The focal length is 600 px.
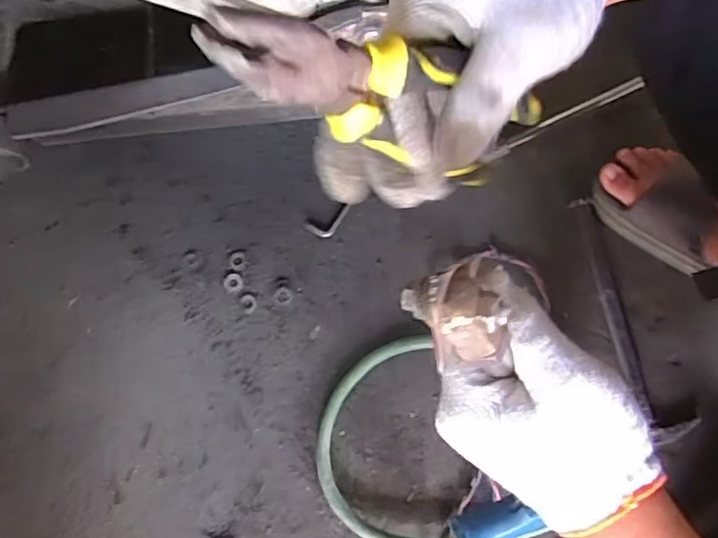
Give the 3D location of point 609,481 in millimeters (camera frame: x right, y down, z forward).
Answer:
(110, 93, 262)

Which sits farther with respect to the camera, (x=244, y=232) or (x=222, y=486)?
(x=244, y=232)

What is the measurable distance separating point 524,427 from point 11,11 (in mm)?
922

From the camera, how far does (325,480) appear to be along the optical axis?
27.41 inches

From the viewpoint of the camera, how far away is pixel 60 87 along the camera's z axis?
85.9 cm

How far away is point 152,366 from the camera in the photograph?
752mm

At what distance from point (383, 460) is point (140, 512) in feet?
0.950

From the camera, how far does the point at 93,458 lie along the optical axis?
0.718m

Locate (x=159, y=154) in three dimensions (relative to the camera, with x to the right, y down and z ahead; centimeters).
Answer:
(-27.1, -15.4, 80.9)

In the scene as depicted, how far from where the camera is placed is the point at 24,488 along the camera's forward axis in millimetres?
711

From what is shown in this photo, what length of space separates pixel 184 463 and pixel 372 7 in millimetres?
563

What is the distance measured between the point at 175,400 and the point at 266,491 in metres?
0.159

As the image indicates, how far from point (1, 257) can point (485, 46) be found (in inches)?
29.90

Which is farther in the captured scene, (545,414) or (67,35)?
(67,35)

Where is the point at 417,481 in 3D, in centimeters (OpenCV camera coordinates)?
(6.8, 24.9, 70.0)

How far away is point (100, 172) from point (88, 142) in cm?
4.5

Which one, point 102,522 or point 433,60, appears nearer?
point 433,60

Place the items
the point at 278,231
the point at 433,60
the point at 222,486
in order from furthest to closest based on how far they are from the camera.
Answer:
the point at 278,231 → the point at 222,486 → the point at 433,60

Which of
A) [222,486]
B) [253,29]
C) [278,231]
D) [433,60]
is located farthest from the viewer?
[278,231]

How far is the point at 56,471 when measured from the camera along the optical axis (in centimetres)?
71.5

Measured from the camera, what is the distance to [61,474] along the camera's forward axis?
71.4 centimetres

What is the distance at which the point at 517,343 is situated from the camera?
0.263 metres

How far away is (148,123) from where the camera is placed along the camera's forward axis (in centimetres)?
80.3
